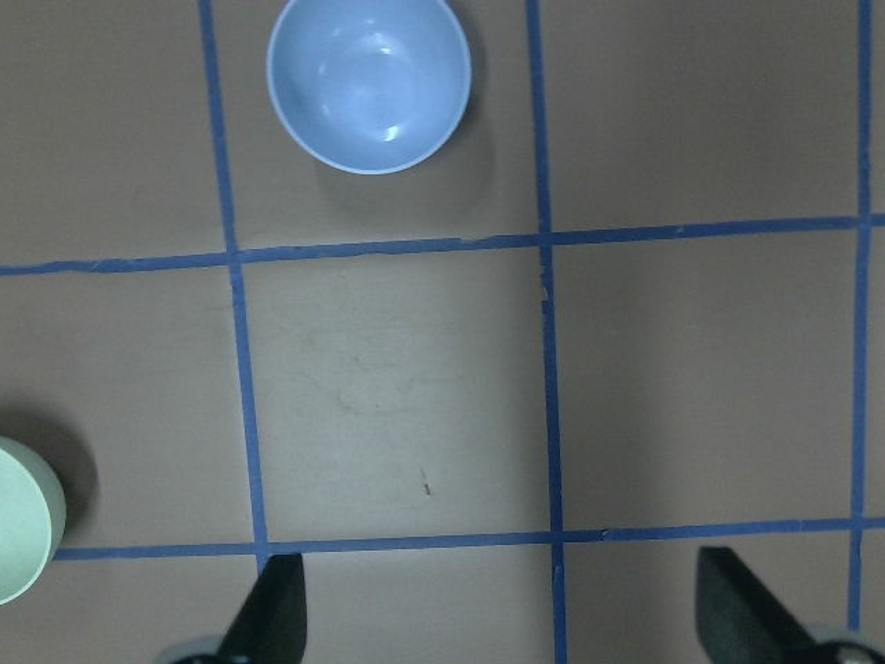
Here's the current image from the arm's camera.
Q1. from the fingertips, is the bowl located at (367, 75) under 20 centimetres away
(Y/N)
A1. N

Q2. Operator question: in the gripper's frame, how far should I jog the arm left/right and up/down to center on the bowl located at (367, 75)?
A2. left 7.3 centimetres, then up 21.1 centimetres

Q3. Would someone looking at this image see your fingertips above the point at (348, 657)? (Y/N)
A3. Y

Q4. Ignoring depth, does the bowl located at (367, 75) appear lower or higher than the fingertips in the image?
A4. higher

